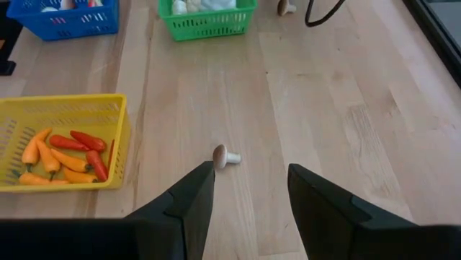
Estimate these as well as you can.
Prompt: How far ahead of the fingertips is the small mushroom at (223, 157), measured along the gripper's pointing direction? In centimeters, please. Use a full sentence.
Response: The forward distance from the fingertips along the approach axis to the small mushroom at (223, 157) is 15.8 centimeters.

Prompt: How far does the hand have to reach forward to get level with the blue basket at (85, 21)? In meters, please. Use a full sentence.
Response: Ignoring sideways offset, the blue basket at (85, 21) is ahead of the fingertips along the gripper's axis by 0.320 meters.

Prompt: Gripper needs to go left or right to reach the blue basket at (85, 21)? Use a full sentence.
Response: To reach the blue basket at (85, 21), the hand has to go left.

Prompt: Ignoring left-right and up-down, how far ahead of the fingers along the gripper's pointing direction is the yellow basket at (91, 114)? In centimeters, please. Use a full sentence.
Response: The forward offset of the yellow basket at (91, 114) from the gripper's fingertips along the gripper's pointing direction is 19.5 centimeters.

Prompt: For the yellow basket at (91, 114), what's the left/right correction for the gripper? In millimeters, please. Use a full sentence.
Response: Measured left/right from the fingertips, the yellow basket at (91, 114) sits 193 millimeters to the left.

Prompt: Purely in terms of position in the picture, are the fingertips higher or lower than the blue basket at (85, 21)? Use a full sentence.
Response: The fingertips are lower in the picture.

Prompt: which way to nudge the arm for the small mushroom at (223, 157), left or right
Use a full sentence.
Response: Aligning the TCP with the small mushroom at (223, 157) requires a shift to the left.

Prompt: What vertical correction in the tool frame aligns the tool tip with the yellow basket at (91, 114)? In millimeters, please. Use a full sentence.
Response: In gripper coordinates, the vertical correction needed to align with the yellow basket at (91, 114) is 30 millimeters down.

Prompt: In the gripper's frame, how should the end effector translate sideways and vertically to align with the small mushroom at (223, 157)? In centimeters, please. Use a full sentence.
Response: The in-plane displacement from the gripper axis to the small mushroom at (223, 157) amounts to 2.0 centimeters to the left and 7.4 centimeters down.

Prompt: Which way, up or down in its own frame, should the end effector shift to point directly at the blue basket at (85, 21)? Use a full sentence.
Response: To aim directly at the blue basket at (85, 21), the end effector must shift, in its own frame, up.

